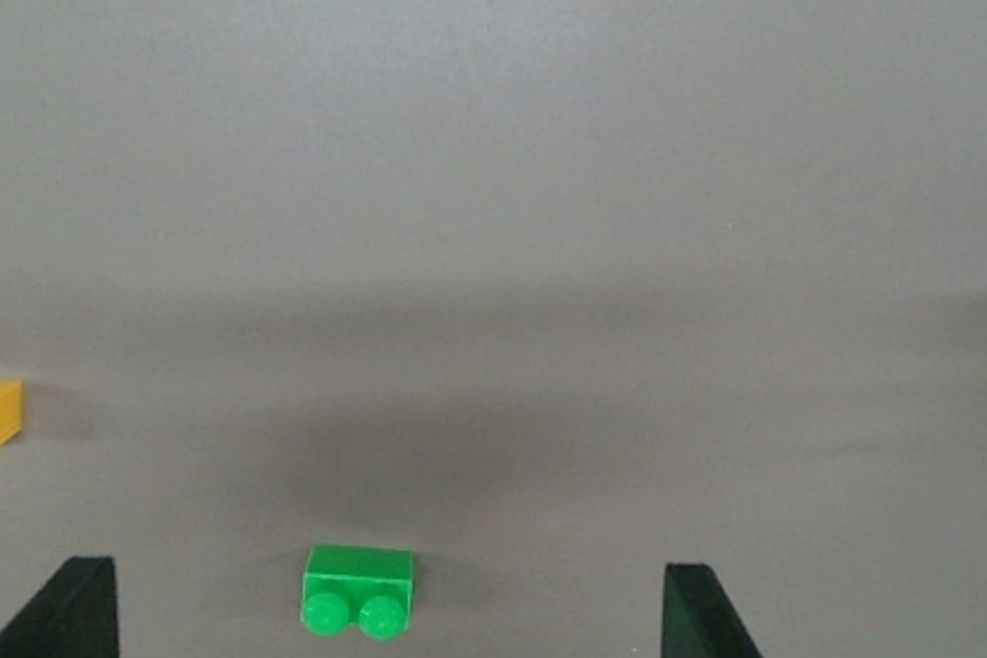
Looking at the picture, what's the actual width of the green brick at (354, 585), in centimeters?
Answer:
about 4.3 cm
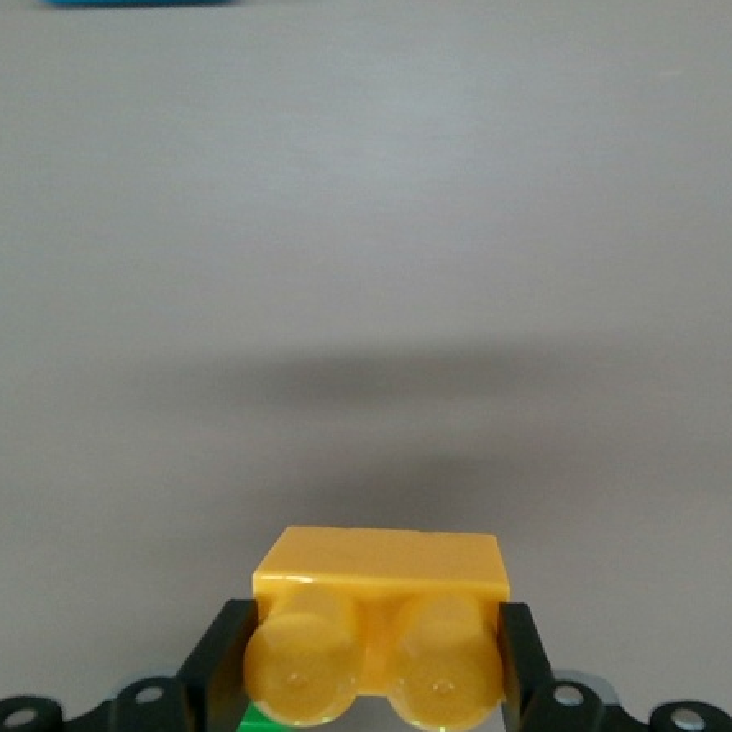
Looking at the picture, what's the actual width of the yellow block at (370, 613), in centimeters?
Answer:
about 5.2 cm
